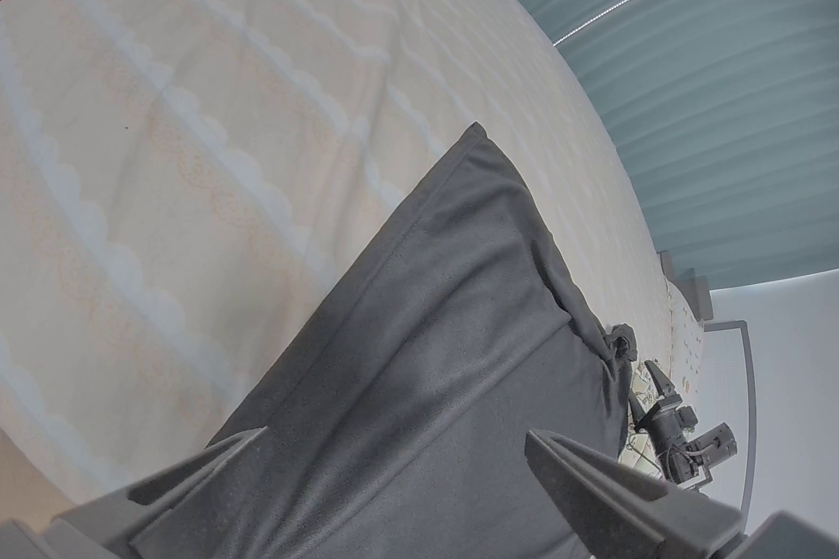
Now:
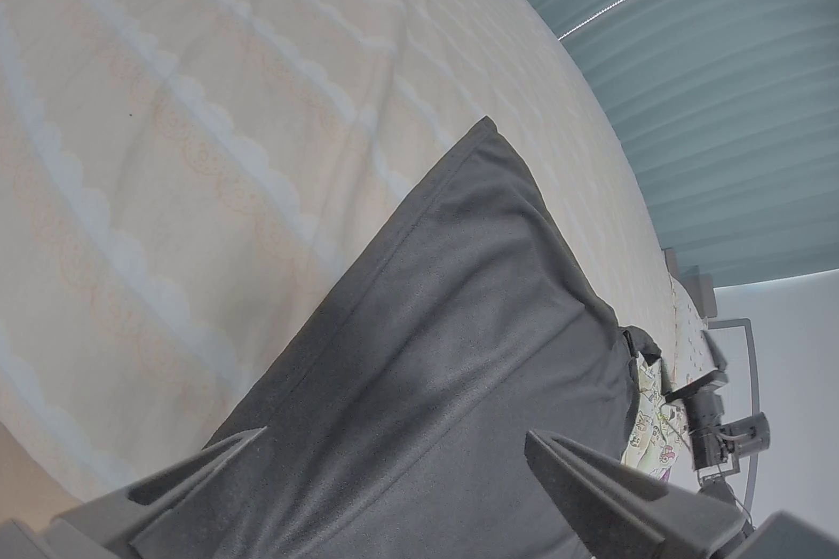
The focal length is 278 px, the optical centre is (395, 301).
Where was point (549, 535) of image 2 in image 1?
[545, 539]
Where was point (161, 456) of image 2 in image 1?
[160, 462]
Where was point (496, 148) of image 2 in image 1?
[486, 154]
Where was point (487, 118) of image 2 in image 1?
[477, 124]
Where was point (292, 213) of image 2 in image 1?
[285, 224]
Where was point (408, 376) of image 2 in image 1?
[399, 383]
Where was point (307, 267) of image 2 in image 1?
[300, 278]
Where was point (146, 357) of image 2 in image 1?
[144, 366]
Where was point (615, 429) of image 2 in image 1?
[610, 432]
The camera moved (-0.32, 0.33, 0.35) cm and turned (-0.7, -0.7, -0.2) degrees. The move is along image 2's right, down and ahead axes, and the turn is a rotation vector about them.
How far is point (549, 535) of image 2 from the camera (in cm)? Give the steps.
Match in image 1: (545, 539)
Lens distortion: too large to triangulate
Depth ~ 22.8 cm
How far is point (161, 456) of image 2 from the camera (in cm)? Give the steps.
Match in image 1: (160, 462)
Lens distortion: too large to triangulate
Depth ~ 8.7 cm
